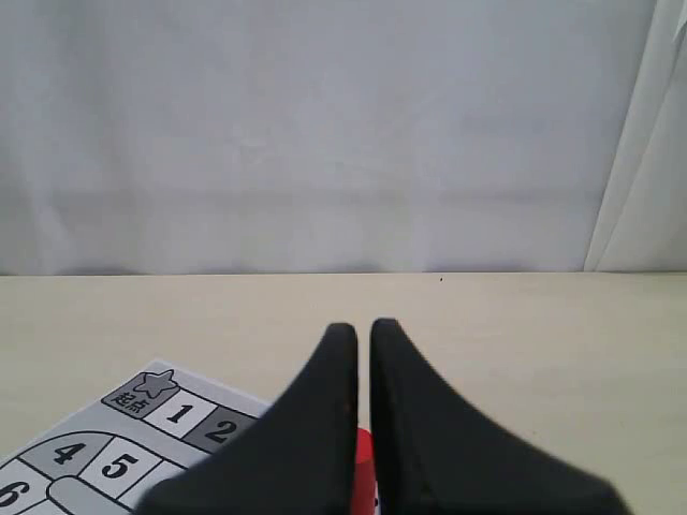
farthest of point column 136, row 421 and point column 527, row 363	Point column 527, row 363.
farthest of point column 66, row 422 and point column 646, row 484	Point column 66, row 422.
farthest of point column 440, row 460 and point column 19, row 158	Point column 19, row 158.
point column 66, row 422–point column 642, row 65 distance	71.1 cm.
camera range to point column 642, row 65	63.1 cm.
point column 440, row 460 to point column 527, row 363 straight line	51.2 cm.
3D dist point column 136, row 421 to point column 19, row 158	42.0 cm.
